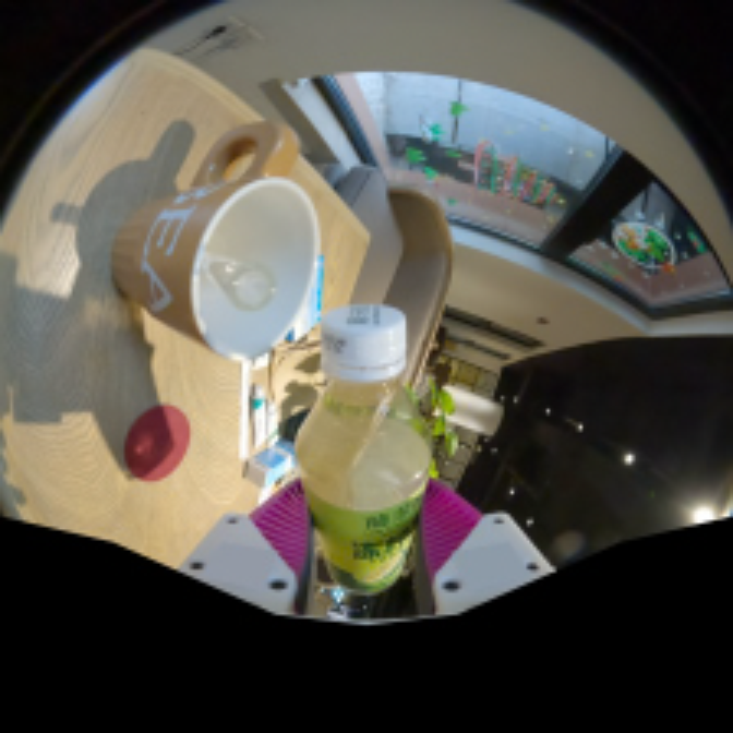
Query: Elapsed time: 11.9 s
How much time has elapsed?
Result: The elapsed time is 11.9 seconds.
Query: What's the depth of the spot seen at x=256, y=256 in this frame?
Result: 15.9 centimeters
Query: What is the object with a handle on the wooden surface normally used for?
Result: Holding drinks
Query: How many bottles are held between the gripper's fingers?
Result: One
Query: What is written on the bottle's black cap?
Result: The bottle's cap is white, not black.
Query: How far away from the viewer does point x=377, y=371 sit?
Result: 9.0 centimeters
